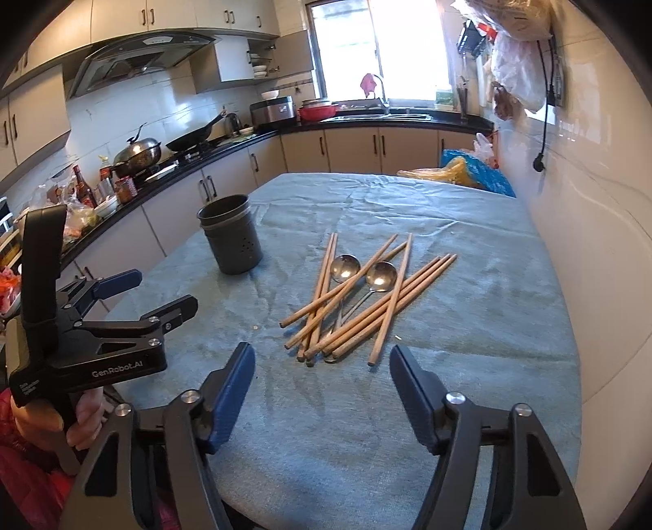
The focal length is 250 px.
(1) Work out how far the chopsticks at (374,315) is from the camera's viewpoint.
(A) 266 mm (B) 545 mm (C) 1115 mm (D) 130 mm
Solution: A
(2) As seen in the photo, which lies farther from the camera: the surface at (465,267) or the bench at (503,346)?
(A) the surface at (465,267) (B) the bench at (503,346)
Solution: A
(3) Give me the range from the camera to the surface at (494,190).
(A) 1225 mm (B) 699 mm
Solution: B
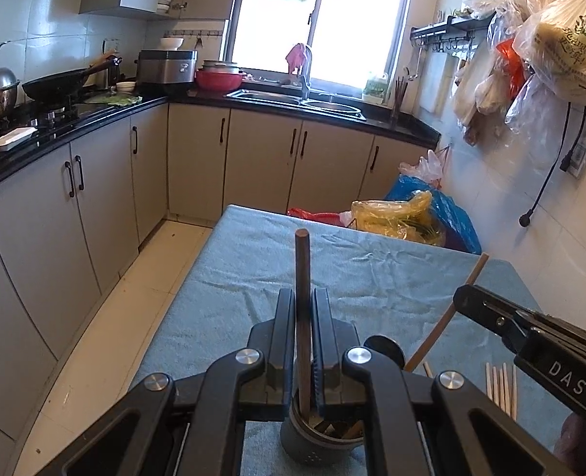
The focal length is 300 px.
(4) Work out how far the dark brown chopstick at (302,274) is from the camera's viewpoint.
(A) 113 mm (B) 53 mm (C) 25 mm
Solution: A
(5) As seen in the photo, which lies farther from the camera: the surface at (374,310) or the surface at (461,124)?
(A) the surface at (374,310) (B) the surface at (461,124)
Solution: B
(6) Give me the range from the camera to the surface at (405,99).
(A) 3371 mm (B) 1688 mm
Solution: B
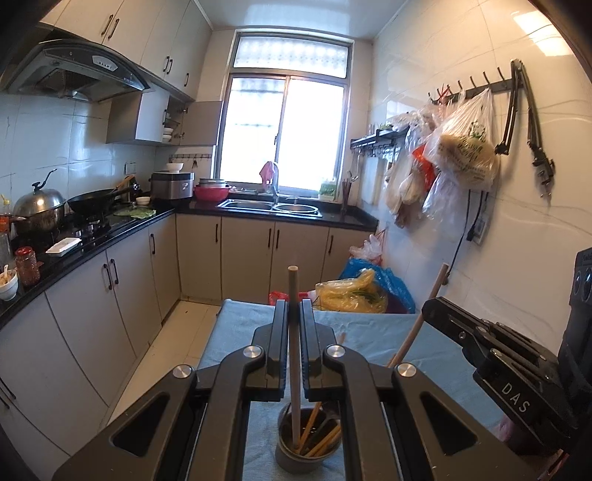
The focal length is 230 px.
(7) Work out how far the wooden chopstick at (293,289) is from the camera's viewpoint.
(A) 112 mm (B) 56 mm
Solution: A
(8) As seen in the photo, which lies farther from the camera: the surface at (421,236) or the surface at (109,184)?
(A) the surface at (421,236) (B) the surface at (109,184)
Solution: B
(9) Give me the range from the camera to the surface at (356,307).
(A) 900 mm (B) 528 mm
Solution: A
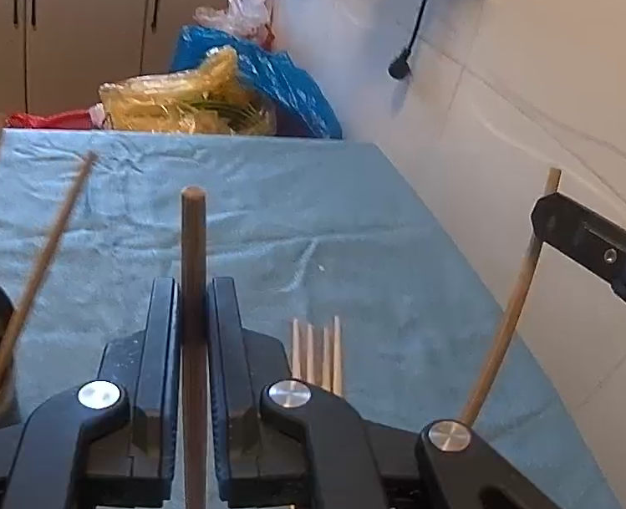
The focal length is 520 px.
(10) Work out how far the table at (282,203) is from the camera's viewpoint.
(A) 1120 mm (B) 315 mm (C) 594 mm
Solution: C
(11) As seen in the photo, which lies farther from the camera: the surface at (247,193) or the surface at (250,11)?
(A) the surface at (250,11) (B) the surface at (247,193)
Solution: A
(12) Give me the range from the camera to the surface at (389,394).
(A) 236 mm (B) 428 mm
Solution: B
